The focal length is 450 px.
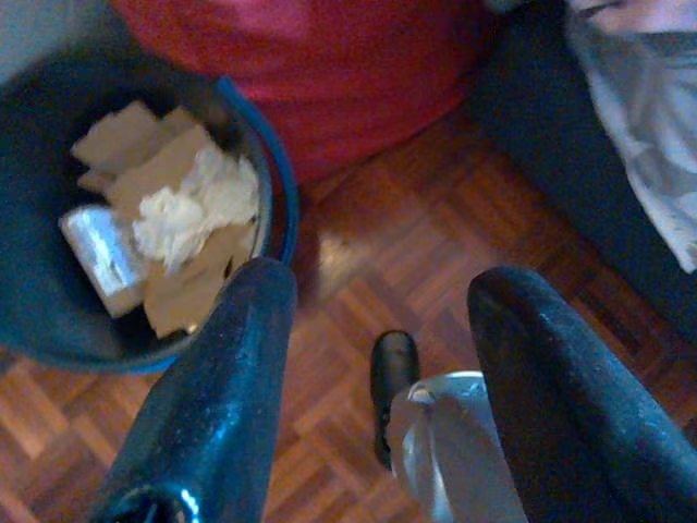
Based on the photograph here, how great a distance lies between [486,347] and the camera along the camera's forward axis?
3.72 inches

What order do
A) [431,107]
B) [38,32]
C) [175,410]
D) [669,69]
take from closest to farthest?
[175,410] < [669,69] < [38,32] < [431,107]

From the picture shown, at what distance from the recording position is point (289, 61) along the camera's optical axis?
371 millimetres

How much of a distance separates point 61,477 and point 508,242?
0.777 metres

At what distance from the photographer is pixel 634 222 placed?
1.580 ft

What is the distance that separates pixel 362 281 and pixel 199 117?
12.94 inches

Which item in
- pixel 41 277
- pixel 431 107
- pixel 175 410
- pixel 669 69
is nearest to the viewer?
pixel 175 410

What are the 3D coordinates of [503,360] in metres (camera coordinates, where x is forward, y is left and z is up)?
(0.085, -0.030, -0.019)

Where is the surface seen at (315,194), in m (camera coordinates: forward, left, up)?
(0.681, 0.053, 0.105)

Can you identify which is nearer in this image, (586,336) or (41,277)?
(586,336)

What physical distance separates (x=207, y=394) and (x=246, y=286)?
0.092 ft

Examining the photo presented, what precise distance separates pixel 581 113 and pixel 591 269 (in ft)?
0.982

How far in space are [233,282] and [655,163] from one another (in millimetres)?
445

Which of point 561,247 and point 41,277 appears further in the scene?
point 561,247

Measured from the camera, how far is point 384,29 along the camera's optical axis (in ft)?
1.329

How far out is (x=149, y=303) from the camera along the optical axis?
1.744 feet

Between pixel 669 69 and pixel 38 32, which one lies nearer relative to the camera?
pixel 669 69

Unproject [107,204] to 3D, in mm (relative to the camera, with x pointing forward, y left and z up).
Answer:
(545, 303, 73)

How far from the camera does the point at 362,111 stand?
0.496 meters

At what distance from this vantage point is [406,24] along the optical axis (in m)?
0.418

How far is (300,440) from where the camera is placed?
2.149 ft

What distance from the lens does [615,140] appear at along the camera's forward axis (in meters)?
0.417

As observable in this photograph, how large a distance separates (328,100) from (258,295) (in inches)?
15.95
